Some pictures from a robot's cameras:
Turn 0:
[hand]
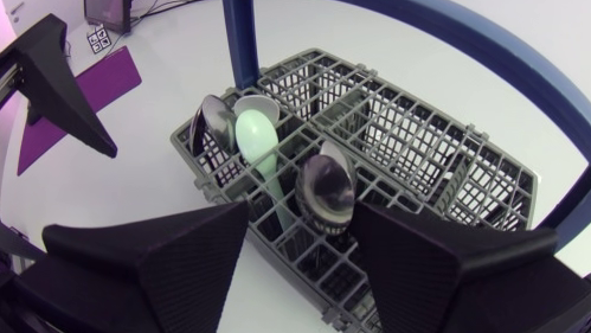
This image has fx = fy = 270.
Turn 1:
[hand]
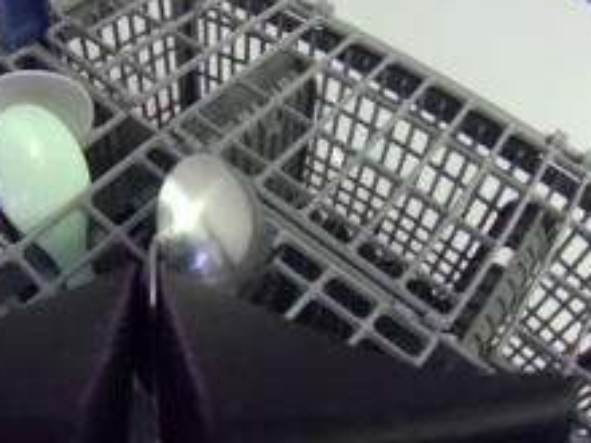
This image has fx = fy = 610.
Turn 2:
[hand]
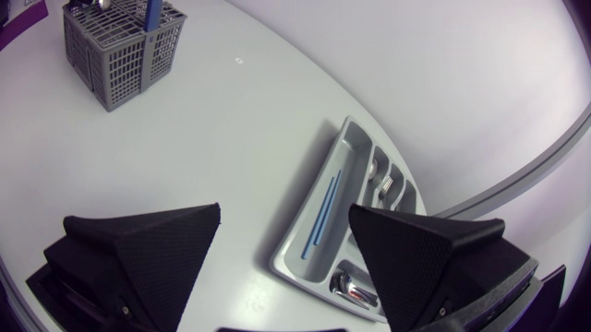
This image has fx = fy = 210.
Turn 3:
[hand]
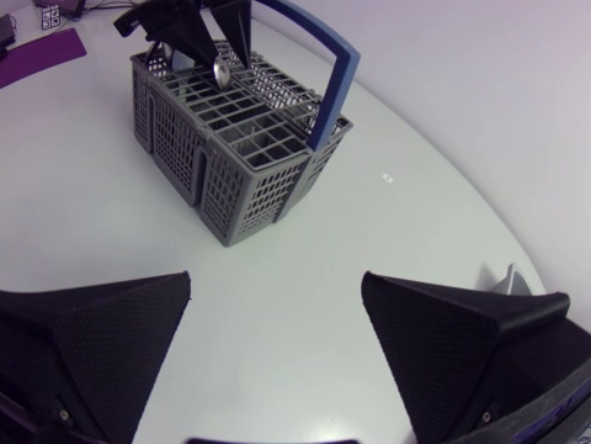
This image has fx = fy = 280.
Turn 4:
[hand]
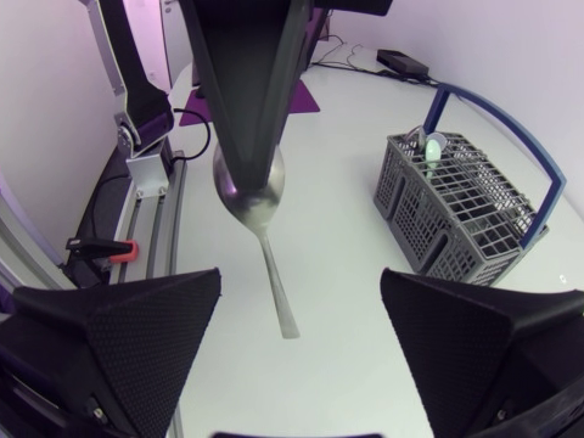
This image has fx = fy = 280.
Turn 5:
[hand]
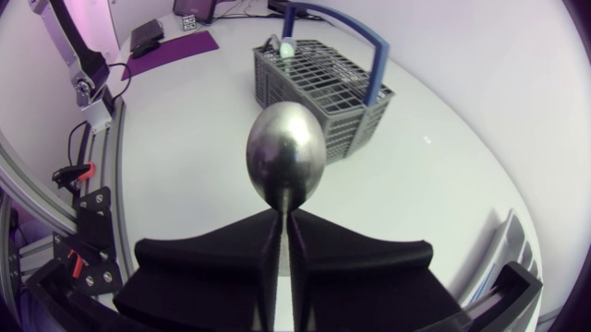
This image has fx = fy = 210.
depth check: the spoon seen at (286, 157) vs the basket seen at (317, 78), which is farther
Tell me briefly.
the basket
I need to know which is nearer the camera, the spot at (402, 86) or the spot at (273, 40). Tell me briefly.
Closer: the spot at (273, 40)
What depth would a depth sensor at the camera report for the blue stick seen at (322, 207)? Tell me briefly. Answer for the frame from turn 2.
Close to 13.9 inches.
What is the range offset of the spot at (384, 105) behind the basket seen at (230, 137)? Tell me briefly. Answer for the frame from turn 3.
Just about 16.8 inches.
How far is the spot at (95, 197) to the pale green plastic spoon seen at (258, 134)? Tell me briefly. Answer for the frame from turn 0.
Somewhere around 11.3 inches.
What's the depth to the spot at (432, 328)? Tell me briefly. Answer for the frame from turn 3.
About 2.4 inches from the camera.
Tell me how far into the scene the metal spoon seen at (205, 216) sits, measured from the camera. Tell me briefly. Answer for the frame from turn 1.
Its depth is about 4.3 inches.
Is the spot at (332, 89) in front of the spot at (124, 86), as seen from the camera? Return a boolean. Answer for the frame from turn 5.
true
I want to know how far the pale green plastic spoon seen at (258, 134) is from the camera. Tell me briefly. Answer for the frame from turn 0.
Somewhere near 6.2 inches.
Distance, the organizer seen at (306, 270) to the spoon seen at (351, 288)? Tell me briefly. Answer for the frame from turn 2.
approx 3.9 inches
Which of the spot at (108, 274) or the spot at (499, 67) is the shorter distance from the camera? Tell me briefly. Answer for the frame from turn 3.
The spot at (108, 274) is closer to the camera.
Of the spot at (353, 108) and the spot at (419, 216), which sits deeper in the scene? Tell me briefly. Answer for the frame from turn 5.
It would be the spot at (419, 216).
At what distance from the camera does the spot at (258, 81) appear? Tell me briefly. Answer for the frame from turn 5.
About 15.1 inches.
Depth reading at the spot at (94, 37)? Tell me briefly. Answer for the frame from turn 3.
I'd estimate 17.0 inches.
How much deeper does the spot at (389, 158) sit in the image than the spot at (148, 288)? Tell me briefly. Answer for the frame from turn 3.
Around 17.0 inches, I think.
